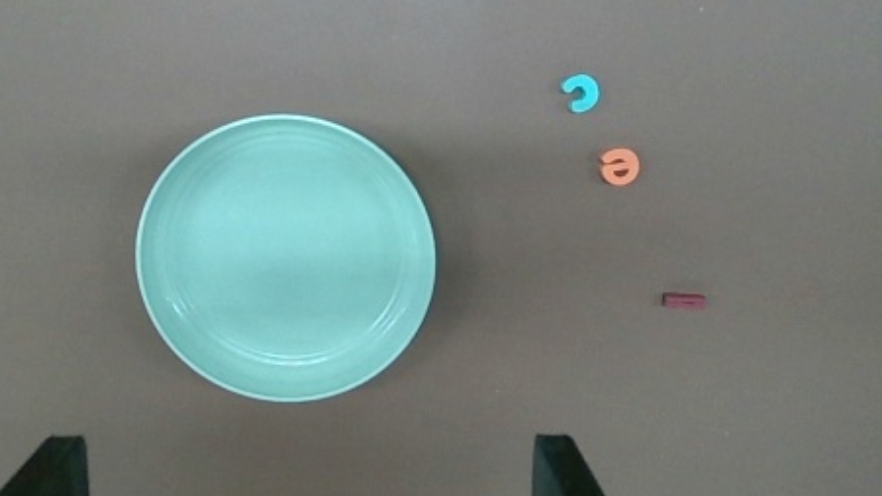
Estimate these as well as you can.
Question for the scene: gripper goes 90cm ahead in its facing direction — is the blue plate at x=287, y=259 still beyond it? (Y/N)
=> N
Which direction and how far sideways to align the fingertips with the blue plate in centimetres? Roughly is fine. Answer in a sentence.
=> My estimate is 4cm left.
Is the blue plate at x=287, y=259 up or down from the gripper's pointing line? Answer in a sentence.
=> You'd move down.
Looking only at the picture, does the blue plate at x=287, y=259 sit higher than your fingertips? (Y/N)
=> Y.
